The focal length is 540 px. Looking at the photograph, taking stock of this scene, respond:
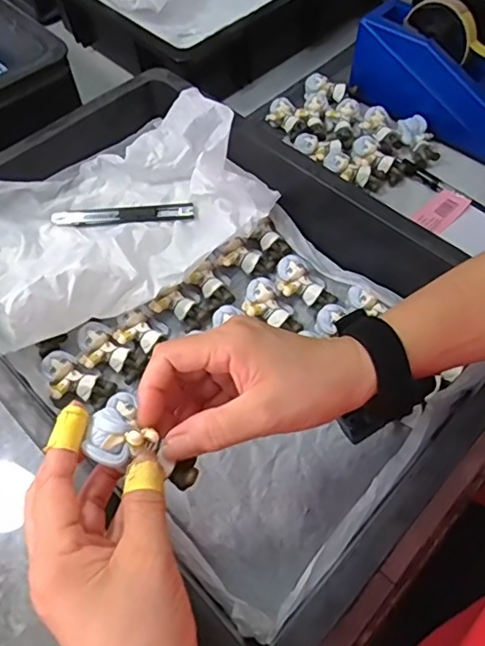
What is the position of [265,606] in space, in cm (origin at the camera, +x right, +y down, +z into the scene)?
(1.5, 18.2, 36.1)

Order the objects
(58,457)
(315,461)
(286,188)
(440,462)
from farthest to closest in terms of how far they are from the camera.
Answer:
1. (286,188)
2. (315,461)
3. (440,462)
4. (58,457)

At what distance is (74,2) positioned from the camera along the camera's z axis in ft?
2.089

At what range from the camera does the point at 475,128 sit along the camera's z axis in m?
0.512

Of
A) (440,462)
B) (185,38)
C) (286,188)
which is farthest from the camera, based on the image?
(185,38)

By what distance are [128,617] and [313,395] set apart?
5.12 inches

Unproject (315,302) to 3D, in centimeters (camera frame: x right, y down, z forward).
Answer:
(6.4, -1.8, 47.2)

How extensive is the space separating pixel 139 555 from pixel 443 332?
20.1 cm

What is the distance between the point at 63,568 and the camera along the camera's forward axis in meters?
0.237

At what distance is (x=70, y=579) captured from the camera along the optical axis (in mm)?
235

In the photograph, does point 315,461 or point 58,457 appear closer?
point 58,457

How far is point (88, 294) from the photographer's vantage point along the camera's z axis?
0.429 m

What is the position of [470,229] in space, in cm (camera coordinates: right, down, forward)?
(21.1, -8.7, 49.4)

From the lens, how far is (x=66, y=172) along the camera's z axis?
0.524m

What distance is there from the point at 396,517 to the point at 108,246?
0.298 m

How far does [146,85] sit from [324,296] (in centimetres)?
27.4

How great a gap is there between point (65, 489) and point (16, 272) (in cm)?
27.0

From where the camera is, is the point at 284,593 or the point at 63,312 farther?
the point at 63,312

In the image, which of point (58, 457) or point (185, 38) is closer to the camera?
point (58, 457)

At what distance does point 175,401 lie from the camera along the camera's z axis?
312mm

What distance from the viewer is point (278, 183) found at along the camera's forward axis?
1.617 ft

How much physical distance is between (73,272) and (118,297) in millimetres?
42

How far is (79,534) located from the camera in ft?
0.817
